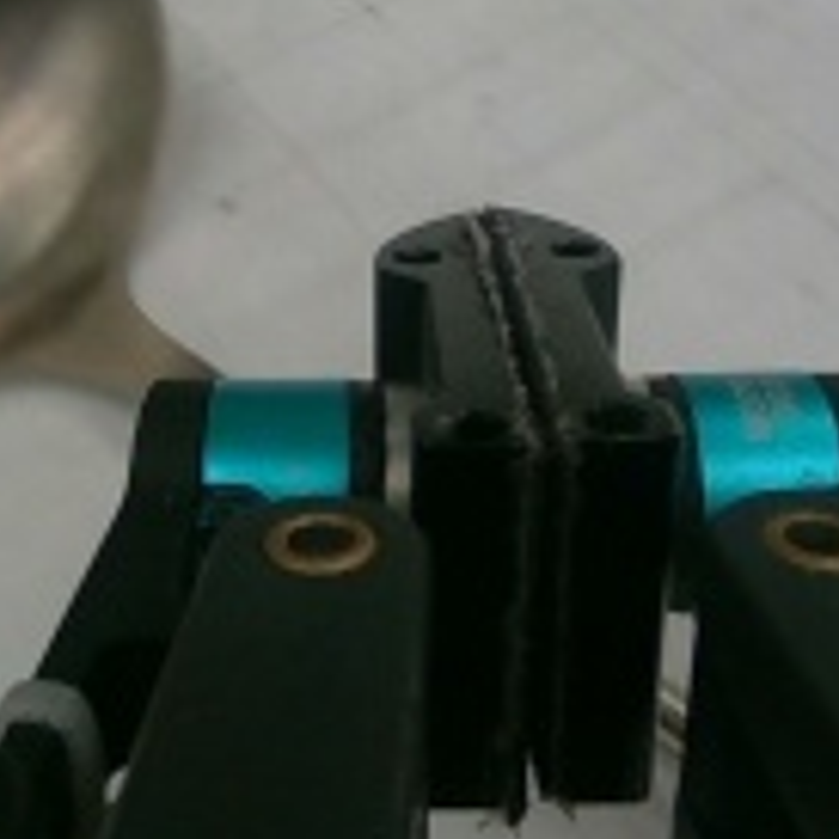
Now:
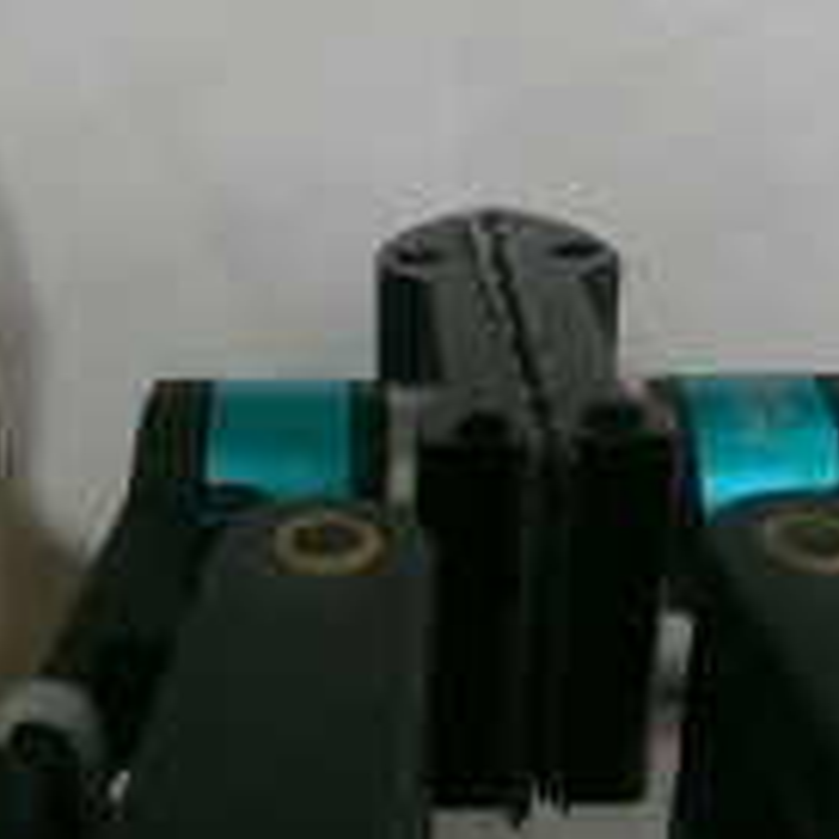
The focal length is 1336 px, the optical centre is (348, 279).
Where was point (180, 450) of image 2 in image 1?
on the gripper
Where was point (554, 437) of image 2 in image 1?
on the gripper
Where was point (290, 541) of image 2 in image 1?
on the gripper
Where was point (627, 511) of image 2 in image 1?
on the gripper
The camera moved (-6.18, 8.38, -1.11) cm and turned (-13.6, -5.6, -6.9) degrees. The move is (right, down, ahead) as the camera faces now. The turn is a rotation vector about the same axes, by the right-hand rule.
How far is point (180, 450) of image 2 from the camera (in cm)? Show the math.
Same point in image 1: it moves with the camera, so can't triangulate
Estimated depth: about 8.3 cm
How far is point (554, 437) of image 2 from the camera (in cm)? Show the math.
Same point in image 1: it moves with the camera, so can't triangulate
Estimated depth: about 7.4 cm
